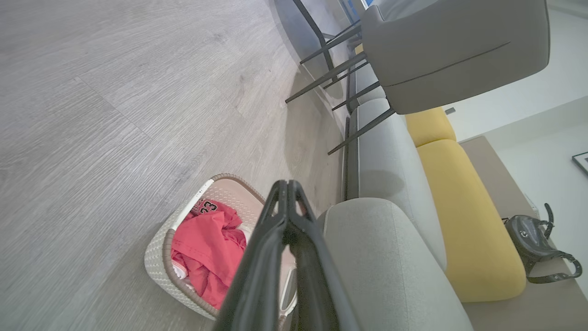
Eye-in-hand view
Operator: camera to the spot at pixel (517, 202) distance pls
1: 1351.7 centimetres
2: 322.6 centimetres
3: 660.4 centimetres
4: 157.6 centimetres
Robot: 4
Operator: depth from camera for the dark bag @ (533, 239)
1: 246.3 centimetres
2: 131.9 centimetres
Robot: 2
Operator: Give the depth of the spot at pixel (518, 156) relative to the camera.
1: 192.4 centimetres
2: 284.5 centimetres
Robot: 1
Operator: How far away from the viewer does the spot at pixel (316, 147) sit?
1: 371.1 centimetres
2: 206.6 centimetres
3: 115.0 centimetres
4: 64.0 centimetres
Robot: 3
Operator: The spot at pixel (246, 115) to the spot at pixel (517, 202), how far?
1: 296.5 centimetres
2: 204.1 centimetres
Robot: 2
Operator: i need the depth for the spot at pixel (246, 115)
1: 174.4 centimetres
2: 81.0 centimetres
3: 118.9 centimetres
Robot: 2
